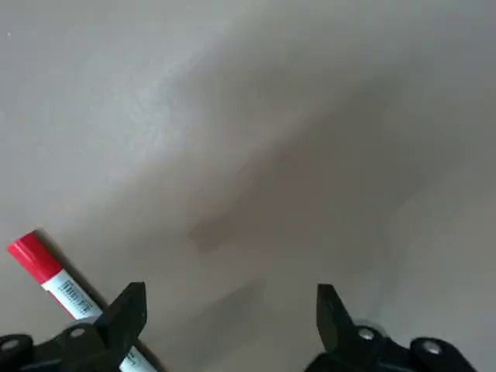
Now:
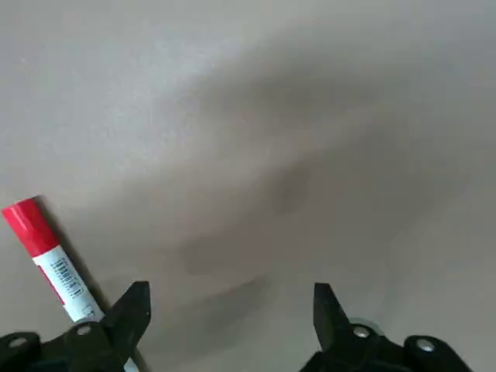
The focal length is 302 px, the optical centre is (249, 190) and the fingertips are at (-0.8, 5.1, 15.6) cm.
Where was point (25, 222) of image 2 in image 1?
[29, 255]
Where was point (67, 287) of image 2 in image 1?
[77, 305]
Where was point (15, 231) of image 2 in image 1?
[21, 263]
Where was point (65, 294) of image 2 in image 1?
[75, 311]
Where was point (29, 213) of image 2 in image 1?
[32, 246]
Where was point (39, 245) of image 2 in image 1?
[45, 272]
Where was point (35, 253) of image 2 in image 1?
[42, 279]
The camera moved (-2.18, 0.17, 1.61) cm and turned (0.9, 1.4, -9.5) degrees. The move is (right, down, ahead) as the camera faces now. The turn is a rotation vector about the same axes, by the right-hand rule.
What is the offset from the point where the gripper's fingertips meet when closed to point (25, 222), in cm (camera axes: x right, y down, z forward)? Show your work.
Same point in image 1: (29, 255)
Lens distortion: small
With the camera's turn undone = (29, 255) rotated by (-0.9, -1.4, 9.5) degrees = (9, 223)
Parallax in x = 9 − 25 = -16 px
Pixels from centre = 9 − 249 = -240 px
Depth = (focal length × move right − pixels from centre × move ahead) / parallax = (302 × (-2.18) − (-240) × 1.61) / (-16) = (-658.36 − (-386.4)) / (-16) = -271.96 / (-16) = 17.0 cm
Right of the camera ≈ -12.8 cm
Down from the camera ≈ 1.9 cm
Offset = (right, down, depth) − fingertips = (-12.8, 1.9, 17.0) − (-0.8, 5.1, 15.6) = (-12.0, -3.2, 1.4) cm
Between the fingers? no
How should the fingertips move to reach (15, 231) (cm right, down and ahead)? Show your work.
Same point in image 1: (21, 263)
Lens distortion: small
With the camera's turn undone = (21, 263) rotated by (-0.9, -1.4, 9.5) degrees = (-1, 229)
Parallax in x = -1 − 15 = -16 px
Pixels from centre = -1 − 249 = -250 px
Depth = (focal length × move right − pixels from centre × move ahead) / parallax = (302 × (-2.18) − (-250) × 1.61) / (-16) = (-658.36 − (-402.5)) / (-16) = -255.86 / (-16) = 16.0 cm
Right of the camera = (x − centre x) × depth / focal length = (15 − 249) × 16.0 / 302 = -12.4 cm
Down from the camera = (y − centre y) × depth / focal length = (231 − 190) × 16.0 / 302 = 2.2 cm
Offset = (right, down, depth) − fingertips = (-12.4, 2.2, 16.0) − (-0.8, 5.1, 15.6) = (-11.6, -2.9, 0.4) cm
Between the fingers? no
